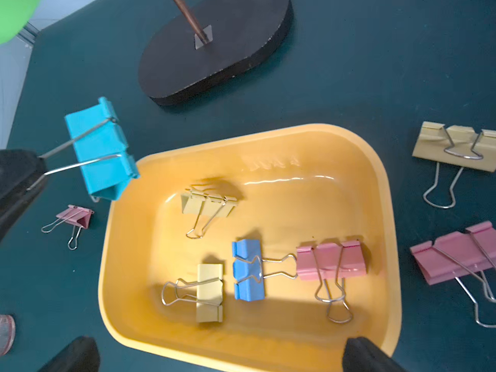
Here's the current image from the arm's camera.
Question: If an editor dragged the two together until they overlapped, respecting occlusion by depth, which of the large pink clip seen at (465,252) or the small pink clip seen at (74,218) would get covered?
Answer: The small pink clip

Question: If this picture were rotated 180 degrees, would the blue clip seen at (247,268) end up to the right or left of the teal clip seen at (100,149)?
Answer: Left

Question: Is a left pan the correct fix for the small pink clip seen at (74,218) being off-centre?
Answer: Yes

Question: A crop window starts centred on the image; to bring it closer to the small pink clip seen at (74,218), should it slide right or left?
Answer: Left

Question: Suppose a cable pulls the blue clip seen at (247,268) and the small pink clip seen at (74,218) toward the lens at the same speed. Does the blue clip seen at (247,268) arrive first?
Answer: Yes

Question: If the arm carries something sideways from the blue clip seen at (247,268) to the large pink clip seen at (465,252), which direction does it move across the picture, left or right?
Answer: Right

